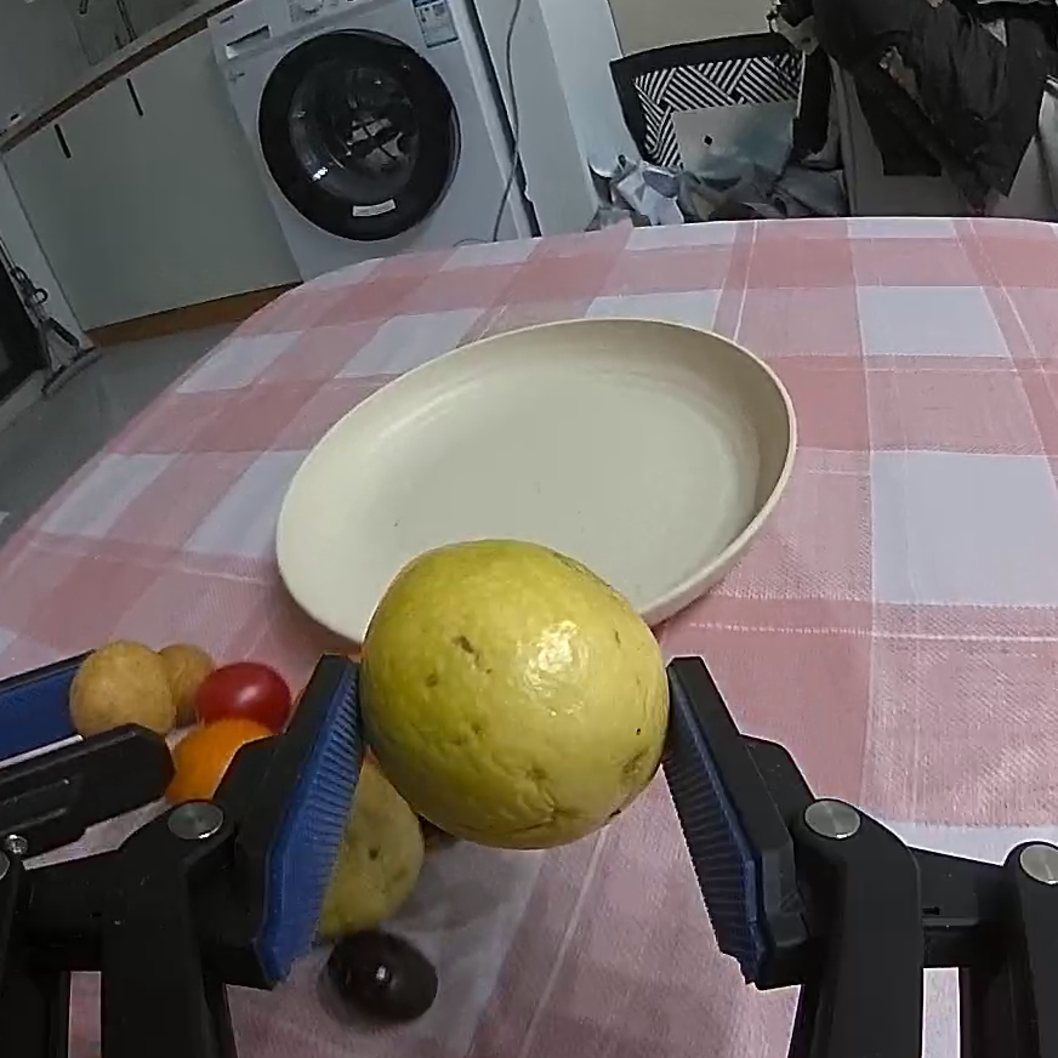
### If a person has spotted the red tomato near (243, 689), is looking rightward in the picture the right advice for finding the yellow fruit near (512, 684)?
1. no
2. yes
2

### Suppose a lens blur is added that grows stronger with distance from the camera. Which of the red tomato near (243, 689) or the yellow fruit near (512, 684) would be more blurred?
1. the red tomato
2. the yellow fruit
1

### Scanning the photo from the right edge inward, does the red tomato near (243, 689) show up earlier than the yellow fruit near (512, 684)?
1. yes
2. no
2

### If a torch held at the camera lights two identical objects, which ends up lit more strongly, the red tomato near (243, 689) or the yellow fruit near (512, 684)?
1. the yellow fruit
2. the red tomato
1

